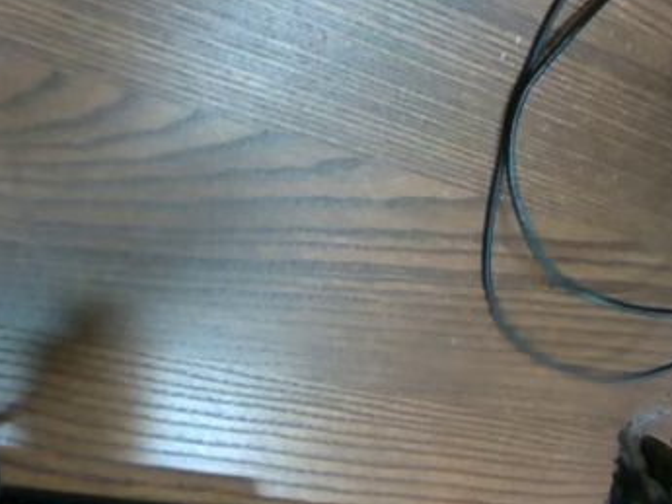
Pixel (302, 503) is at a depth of 14 inches.
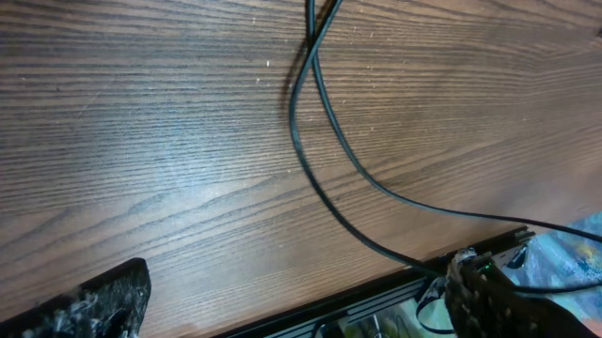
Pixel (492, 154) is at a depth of 13 inches.
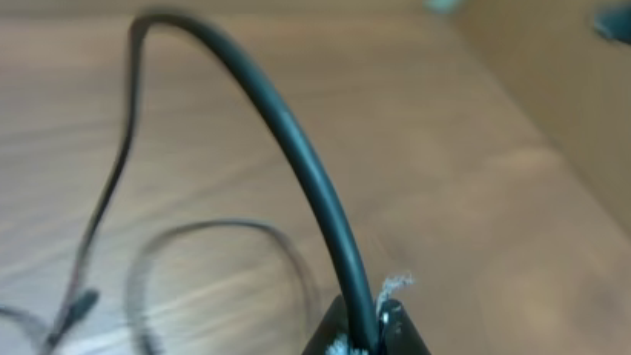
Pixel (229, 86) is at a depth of 26 inches.
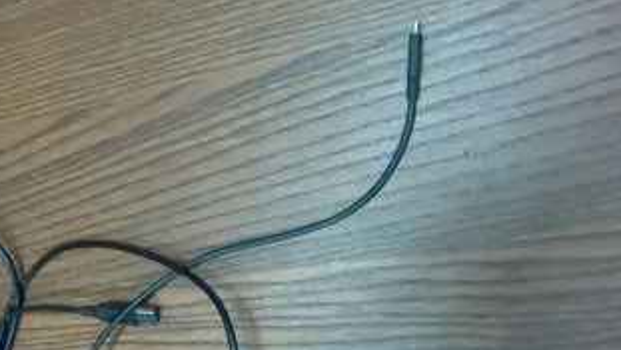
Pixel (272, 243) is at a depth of 15 inches.
